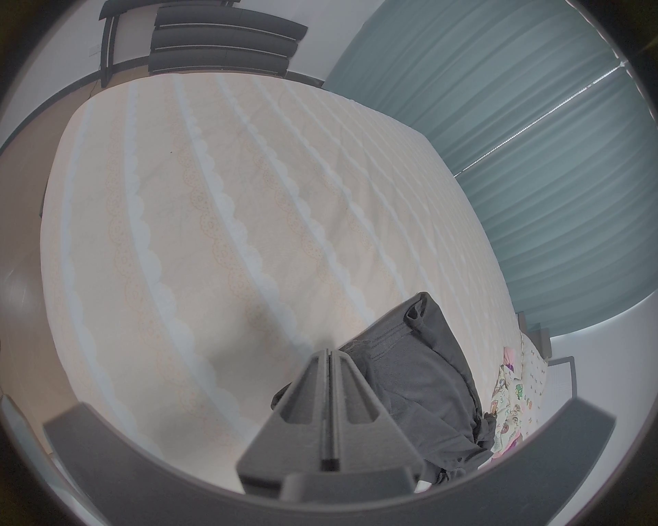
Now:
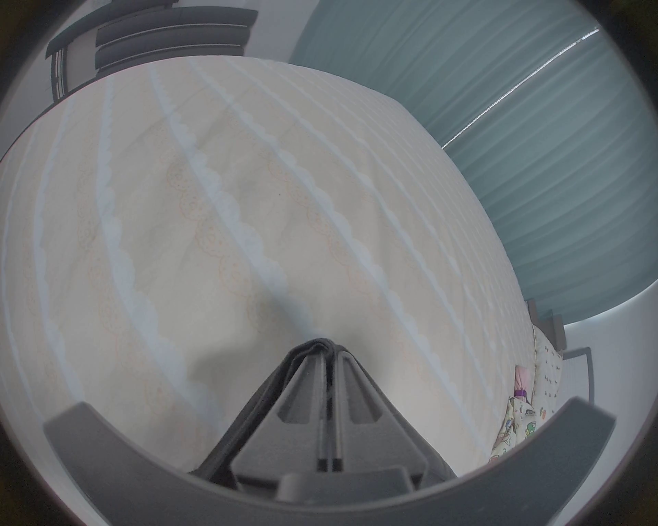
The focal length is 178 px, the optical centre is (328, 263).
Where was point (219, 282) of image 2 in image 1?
[398, 240]
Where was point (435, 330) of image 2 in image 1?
[457, 285]
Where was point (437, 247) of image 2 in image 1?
[455, 247]
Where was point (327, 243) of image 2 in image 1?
[420, 234]
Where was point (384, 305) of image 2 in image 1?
[439, 264]
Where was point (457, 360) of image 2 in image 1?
[467, 306]
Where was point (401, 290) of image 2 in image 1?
[443, 261]
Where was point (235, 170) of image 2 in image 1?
[388, 194]
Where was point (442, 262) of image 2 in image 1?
[458, 255]
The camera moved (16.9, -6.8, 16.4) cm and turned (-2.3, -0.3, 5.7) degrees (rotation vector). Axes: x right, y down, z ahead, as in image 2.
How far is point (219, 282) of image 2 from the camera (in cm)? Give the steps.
Match in image 1: (398, 240)
Lens distortion: too large to triangulate
Depth by eye ≈ 9.5 cm
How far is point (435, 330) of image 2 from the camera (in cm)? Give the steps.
Match in image 1: (457, 285)
Lens distortion: too large to triangulate
Depth by eye ≈ 17.1 cm
